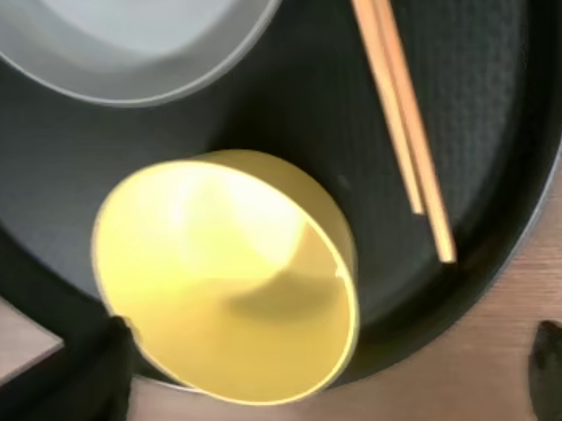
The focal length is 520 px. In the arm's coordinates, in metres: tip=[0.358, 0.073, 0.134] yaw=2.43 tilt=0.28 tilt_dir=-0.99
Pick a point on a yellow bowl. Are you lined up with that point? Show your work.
Yellow bowl: at (223, 243)
Where the gripper would land: (414, 135)
Offset right in the image ≈ -0.090 m
Offset up in the image ≈ -0.064 m
Image right, in the arm's axes = (cos(yaw), sin(yaw)) = (cos(2.43), sin(2.43)) = (-0.757, 0.653)
Image up, in the arm's axes = (-sin(yaw), cos(yaw)) = (-0.653, -0.757)
Move = offset right * image right + offset up * image up = -0.090 * (-0.757, 0.653) + (-0.064) * (-0.653, -0.757) = (0.110, -0.010) m
New position = tip + move = (0.358, 0.073) + (0.110, -0.010) = (0.468, 0.063) m
Distance to move = sqrt(0.110^2 + (-0.010)^2) = 0.110 m
Lined up (within 0.02 m)? 0.110 >= 0.02, so no
